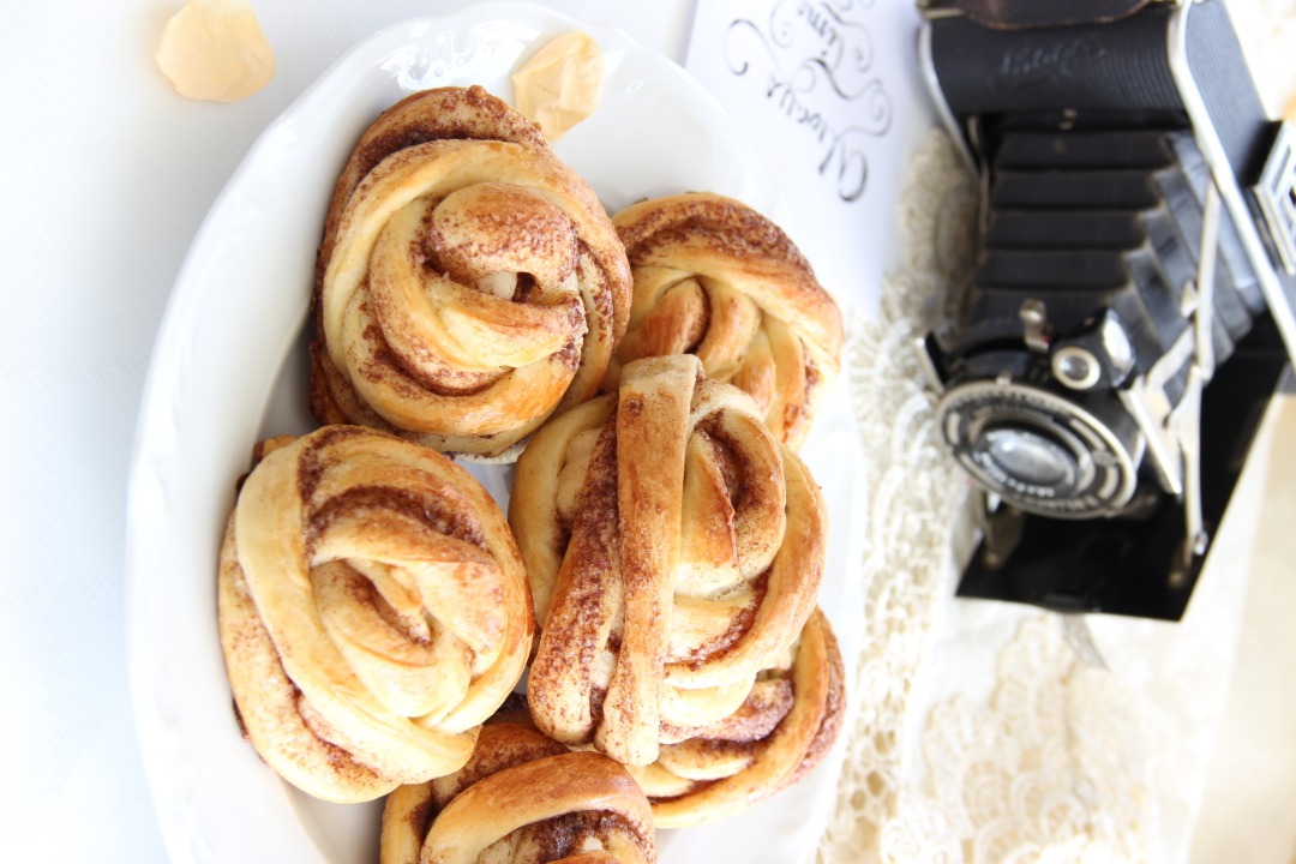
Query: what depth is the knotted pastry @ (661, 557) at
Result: 0.375 m
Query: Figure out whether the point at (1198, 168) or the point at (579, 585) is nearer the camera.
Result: the point at (579, 585)
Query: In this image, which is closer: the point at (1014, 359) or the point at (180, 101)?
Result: the point at (180, 101)
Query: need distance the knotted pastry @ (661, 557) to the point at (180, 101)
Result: 0.155 m
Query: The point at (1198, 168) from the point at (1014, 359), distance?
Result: 0.085 m
